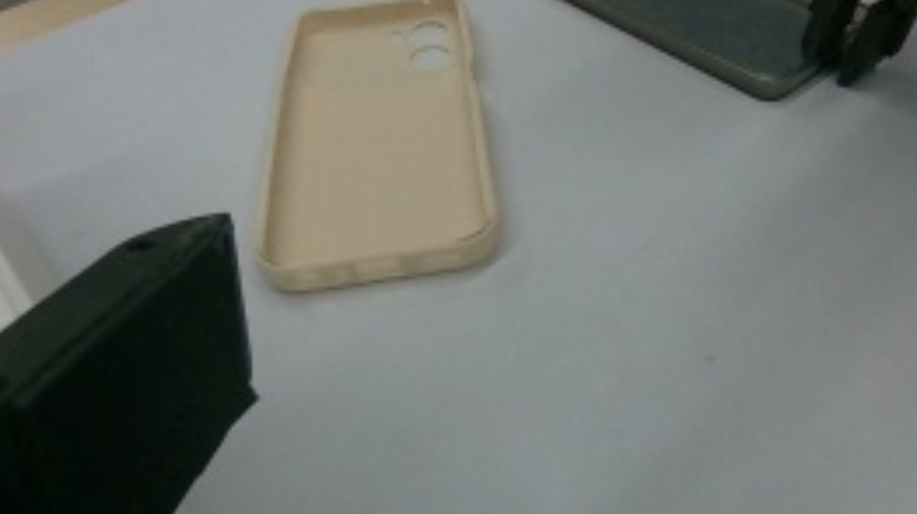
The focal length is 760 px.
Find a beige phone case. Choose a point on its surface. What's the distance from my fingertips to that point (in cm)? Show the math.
Where the fingertips would meet: pixel (609, 236), depth ~ 11.4 cm
Beige phone case: pixel (379, 211), depth ~ 27.2 cm
Forward = object depth - fingertip depth = 27.2 - 11.4 = 15.8 cm
Right of the fingertips ~ -6.9 cm
Down from the fingertips ~ 0.2 cm
Straight-line distance = sqrt(forward**2 + right**2 + down**2) = sqrt(15.8**2 + (-6.9)**2 + 0.2**2) = 17.2 cm
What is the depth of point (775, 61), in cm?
32.4
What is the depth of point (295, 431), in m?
0.209
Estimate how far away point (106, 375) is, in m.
0.067
